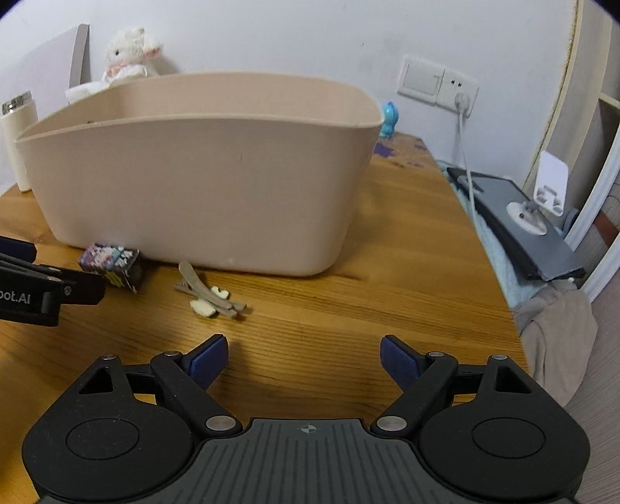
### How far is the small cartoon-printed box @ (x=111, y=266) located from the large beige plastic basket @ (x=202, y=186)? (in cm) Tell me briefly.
approx 9.6 cm

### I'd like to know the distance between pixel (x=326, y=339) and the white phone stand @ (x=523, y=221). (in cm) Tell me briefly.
About 48.8 cm.

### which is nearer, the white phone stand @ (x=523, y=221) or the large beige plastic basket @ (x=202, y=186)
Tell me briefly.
The large beige plastic basket is the nearer one.

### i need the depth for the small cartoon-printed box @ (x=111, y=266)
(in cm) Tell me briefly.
Maybe 17.2 cm.

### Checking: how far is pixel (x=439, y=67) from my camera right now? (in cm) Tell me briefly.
That's 44.4 cm.

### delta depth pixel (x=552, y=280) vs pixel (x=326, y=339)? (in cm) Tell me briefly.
I'd say 17.4 cm.

